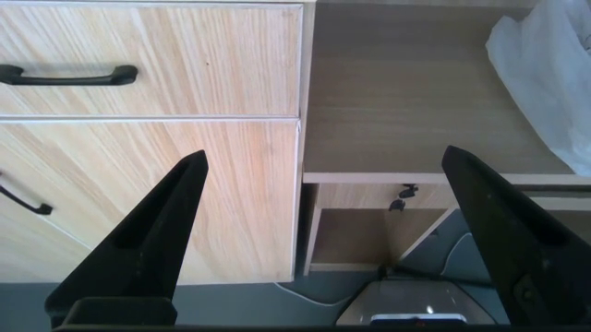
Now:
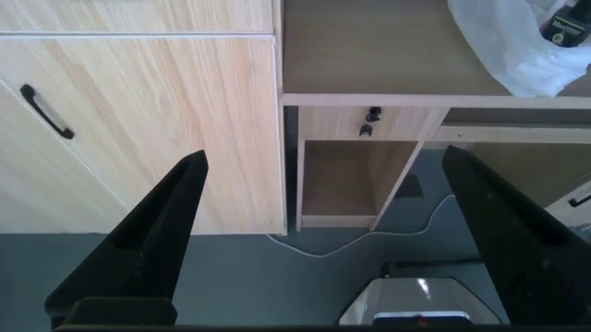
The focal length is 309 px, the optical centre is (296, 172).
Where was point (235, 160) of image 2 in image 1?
[242, 228]
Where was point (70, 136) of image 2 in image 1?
[48, 211]
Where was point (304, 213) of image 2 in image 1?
[313, 262]
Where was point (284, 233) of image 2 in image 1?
[291, 280]
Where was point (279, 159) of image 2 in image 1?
[292, 226]
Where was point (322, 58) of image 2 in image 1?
[347, 121]
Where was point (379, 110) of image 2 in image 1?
[416, 188]
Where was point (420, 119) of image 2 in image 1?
hidden
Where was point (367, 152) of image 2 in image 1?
hidden
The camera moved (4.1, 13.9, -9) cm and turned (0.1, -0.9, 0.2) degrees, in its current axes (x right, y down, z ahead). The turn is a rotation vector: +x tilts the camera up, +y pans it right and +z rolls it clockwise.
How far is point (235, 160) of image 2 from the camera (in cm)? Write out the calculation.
In image 1: (242, 228)
Lens distortion: small
Corrected for the turn = (242, 228) rotated by (-0.1, 0.9, -0.2) degrees = (247, 229)
Shift in y = 229 − 160 = 69 px
Pixels from centre = 229 − 172 = 57 px
Depth = (focal length × move down − pixels from centre × move ahead) / shift = (309 × 13.9 − 57 × (-9)) / 69 = (4295.1 − (-513)) / 69 = 4808.1 / 69 = 69.7 cm
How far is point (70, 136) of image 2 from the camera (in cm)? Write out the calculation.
In image 1: (48, 211)
Lens distortion: small
Corrected for the turn = (48, 211) rotated by (-0.1, 0.9, -0.2) degrees = (56, 212)
Shift in y = 212 − 136 = 76 px
Pixels from centre = 212 − 172 = 40 px
Depth = (focal length × move down − pixels from centre × move ahead) / shift = (309 × 13.9 − 40 × (-9)) / 76 = (4295.1 − (-360)) / 76 = 4655.1 / 76 = 61.3 cm
